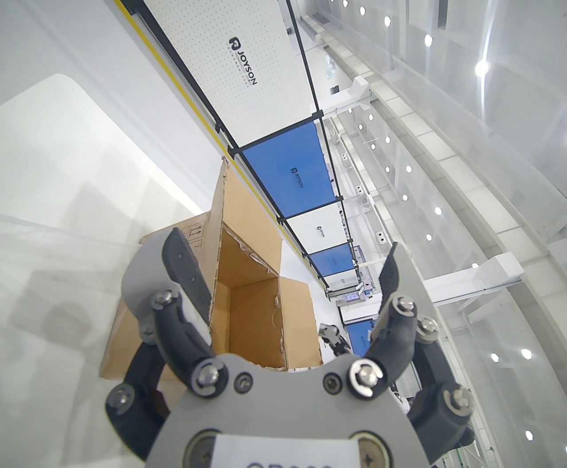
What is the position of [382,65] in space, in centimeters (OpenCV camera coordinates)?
(266.5, -473.6, 568.4)

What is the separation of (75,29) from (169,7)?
0.86 m

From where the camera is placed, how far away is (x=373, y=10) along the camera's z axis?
16.789 feet

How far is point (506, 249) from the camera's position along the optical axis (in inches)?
141.18

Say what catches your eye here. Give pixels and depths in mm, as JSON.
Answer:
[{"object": "box", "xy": [252, 310], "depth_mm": 567}]

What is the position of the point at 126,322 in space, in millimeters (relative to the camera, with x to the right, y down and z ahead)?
(-240, 132, 302)

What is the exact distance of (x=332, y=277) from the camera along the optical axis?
5.42 meters

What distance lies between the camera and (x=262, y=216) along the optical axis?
21.74 inches

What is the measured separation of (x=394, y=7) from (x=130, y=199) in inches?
282.45

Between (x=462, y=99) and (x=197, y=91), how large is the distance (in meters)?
5.05

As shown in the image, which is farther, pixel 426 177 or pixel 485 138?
pixel 426 177

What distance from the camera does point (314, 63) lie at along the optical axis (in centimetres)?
641.0

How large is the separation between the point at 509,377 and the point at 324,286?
453.0cm

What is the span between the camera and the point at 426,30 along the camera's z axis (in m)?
4.01

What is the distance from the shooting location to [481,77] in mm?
3413

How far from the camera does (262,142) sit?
2467 millimetres

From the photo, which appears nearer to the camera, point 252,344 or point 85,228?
point 85,228
